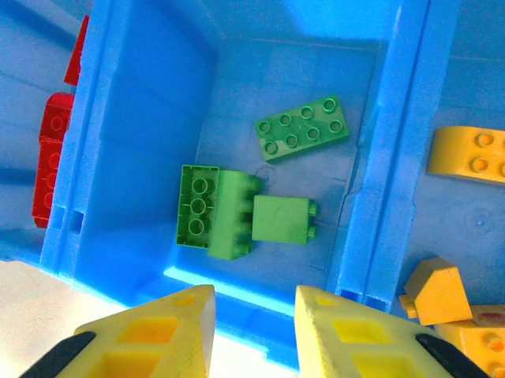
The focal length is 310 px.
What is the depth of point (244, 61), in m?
0.254
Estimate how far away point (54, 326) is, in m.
0.304
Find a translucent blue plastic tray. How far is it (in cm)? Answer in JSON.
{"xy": [179, 75], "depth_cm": 21.8}
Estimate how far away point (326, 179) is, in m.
0.235
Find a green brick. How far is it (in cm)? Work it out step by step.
Location: (199, 180)
Endpoints: (193, 246), (201, 166)
Size in the image = √((201 - 193)² + (246 - 166)²) = 80 px
Physical size ≈ 6.2 cm
Depth = focal length · physical size / size in the image = 310 · 6.2 / 80 = 24.0 cm
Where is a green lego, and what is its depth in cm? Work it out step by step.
Location: (314, 125)
Endpoints: (260, 142), (342, 115)
Size in the image = √((342 - 260)² + (142 - 115)²) = 86 px
Physical size ≈ 6.1 cm
Depth = focal length · physical size / size in the image = 310 · 6.1 / 86 = 22.0 cm
